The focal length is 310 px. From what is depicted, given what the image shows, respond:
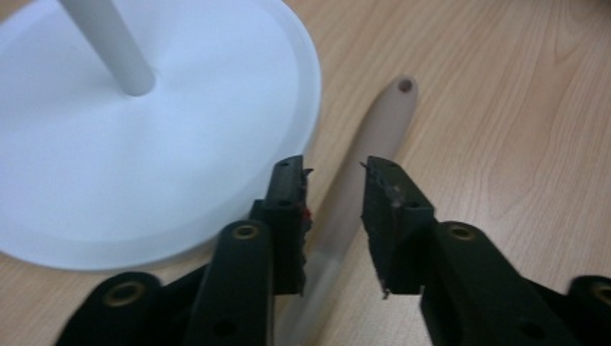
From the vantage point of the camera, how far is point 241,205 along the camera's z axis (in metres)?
0.15

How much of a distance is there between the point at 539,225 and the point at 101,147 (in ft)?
0.76

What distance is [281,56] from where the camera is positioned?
18.9 centimetres

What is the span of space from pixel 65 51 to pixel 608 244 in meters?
0.32

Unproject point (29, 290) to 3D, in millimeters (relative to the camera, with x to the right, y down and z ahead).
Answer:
(-128, 55, 145)

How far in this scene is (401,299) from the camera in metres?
0.14

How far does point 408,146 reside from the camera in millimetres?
176

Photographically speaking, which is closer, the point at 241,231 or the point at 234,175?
the point at 241,231

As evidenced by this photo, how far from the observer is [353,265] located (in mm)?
151

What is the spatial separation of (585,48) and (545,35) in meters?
0.03

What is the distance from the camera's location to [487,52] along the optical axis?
8.07 inches

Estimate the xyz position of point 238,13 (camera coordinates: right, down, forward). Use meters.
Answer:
(-0.042, -0.103, 0.201)

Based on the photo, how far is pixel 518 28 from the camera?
21.5 cm

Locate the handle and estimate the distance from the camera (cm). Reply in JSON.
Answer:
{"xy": [385, 118], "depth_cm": 17.2}

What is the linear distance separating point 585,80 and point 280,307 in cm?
23.1

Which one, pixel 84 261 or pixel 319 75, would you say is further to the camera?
pixel 319 75

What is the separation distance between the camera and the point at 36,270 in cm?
14.9
